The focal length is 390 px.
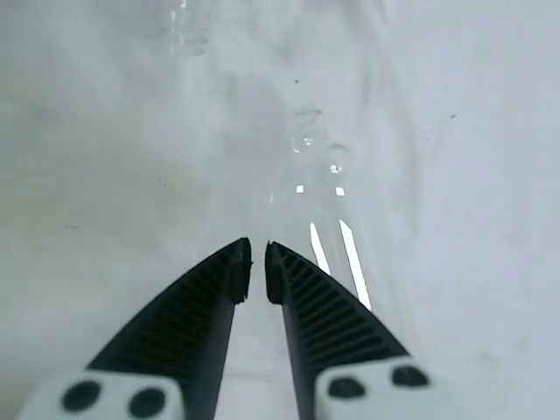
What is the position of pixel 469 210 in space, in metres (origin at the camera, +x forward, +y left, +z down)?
(0.168, -0.077, 0.000)

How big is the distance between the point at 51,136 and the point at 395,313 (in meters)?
0.15

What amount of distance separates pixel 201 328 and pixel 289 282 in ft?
0.10

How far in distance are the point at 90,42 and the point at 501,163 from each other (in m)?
0.17

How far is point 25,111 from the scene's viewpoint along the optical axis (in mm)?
145

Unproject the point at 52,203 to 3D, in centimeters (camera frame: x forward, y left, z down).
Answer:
(15.0, 8.9, -0.3)

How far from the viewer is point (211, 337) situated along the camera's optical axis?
0.10m

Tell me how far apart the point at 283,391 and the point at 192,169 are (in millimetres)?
101

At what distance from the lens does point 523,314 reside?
7.00 inches

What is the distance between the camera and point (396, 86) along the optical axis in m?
0.16

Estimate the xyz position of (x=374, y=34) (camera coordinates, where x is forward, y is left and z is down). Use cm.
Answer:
(15.4, -3.4, -6.8)

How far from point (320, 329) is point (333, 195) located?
0.07 metres

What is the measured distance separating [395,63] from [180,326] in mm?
126

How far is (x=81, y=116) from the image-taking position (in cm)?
14.8

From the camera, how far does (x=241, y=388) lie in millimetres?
168

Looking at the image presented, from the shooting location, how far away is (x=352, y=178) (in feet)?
0.53

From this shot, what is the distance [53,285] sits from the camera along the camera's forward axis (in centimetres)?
15.4

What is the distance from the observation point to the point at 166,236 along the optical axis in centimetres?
15.6
